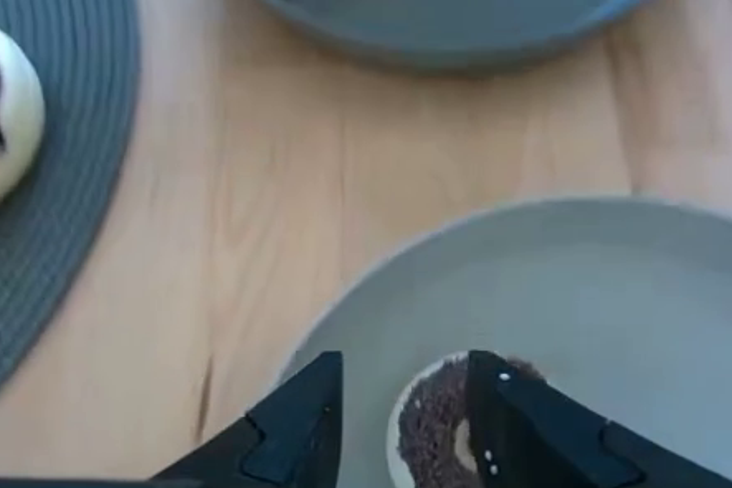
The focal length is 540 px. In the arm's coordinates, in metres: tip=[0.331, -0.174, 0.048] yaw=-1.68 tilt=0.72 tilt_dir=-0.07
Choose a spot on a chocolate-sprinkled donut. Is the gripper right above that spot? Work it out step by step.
Chocolate-sprinkled donut: at (448, 473)
Going straight down, the gripper lands at: (381, 409)
Offset right in the image ≈ 0.016 m
Offset up in the image ≈ -0.017 m
Image right, in the arm's axes = (cos(yaw), sin(yaw)) = (cos(-1.68), sin(-1.68)) = (-0.109, -0.994)
Image up, in the arm's axes = (-sin(yaw), cos(yaw)) = (0.994, -0.109)
Move = offset right × image right + offset up × image up = 0.016 × (-0.109, -0.994) + (-0.017) × (0.994, -0.109) = (-0.019, -0.014) m
Target = tip + move = (0.331, -0.174) + (-0.019, -0.014) = (0.312, -0.188) m
Distance to move = √((-0.019)² + (-0.014)²) = 0.024 m
Lined up (within 0.02 m)? 0.024 ≥ 0.02, so no
